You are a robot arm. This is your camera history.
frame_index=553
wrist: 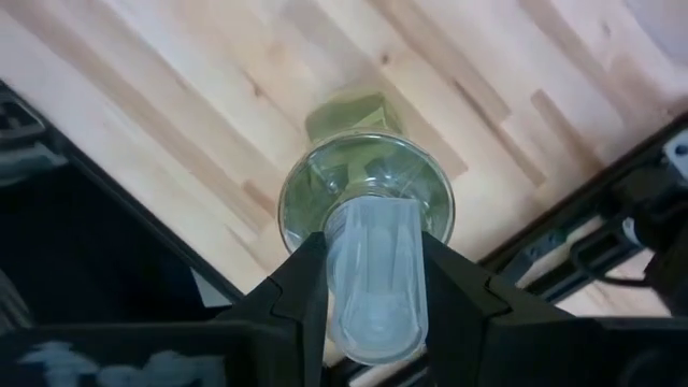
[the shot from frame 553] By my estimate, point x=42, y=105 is 355 millimeters from the camera.
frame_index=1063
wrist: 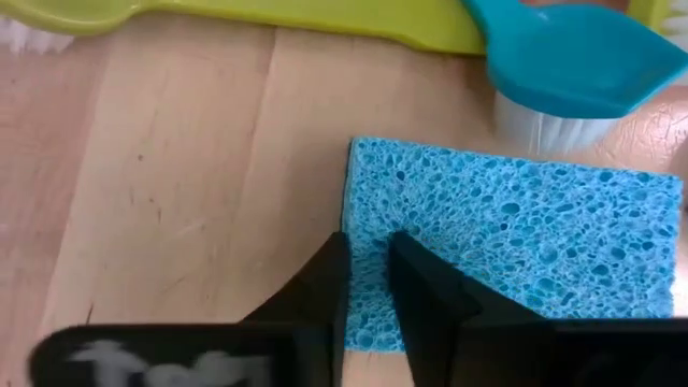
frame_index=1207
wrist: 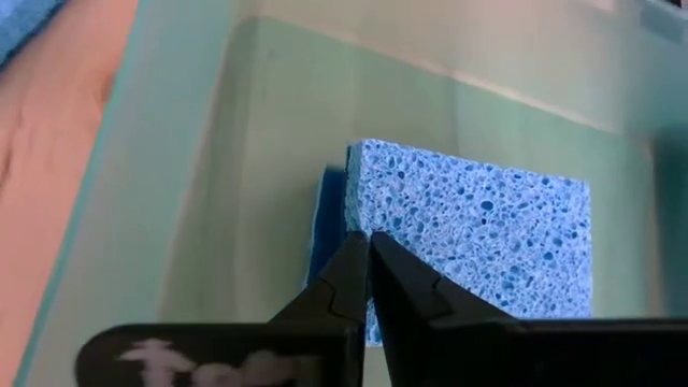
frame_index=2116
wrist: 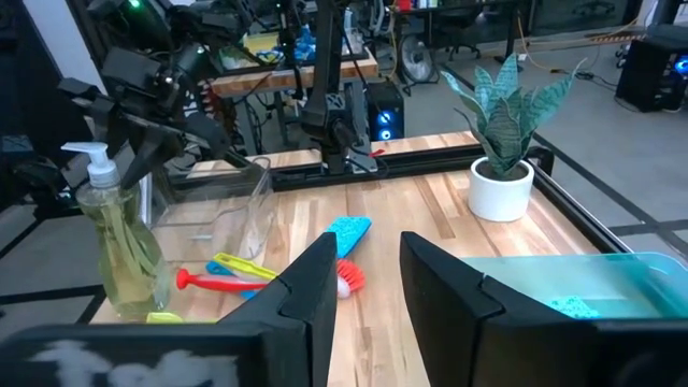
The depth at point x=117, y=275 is 435 millimeters.
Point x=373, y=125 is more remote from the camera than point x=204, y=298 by 1664 millimeters.
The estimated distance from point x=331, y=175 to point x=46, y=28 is 3654 millimeters.
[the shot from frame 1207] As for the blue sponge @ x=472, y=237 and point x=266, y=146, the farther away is point x=266, y=146.
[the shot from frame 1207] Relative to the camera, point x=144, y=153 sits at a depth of 128 millimeters.
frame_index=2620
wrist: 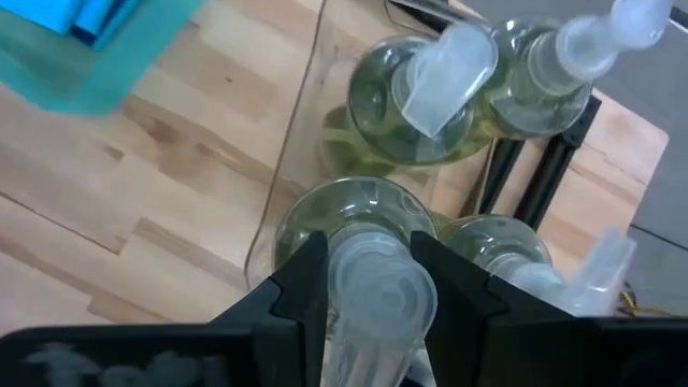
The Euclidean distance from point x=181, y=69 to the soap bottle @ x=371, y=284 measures 343 millimeters.
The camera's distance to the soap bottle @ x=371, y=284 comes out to 79 millimeters.
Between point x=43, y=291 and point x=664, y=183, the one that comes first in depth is point x=43, y=291.
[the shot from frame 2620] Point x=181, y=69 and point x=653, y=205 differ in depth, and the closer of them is point x=181, y=69.
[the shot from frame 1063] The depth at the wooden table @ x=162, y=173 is 95 millimeters.
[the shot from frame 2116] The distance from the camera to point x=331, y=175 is 730 millimeters.
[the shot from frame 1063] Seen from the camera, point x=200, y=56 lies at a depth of 97 millimeters.
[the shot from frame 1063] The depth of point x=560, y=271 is 96 millimeters.
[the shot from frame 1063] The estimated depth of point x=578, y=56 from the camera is 86 millimeters.
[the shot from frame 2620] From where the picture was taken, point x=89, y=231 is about 328 millimeters away.
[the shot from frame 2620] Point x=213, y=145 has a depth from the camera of 345 millimeters.
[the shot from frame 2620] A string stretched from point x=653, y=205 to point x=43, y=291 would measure 1846 millimeters.
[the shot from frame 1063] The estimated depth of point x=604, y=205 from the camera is 98 millimeters.
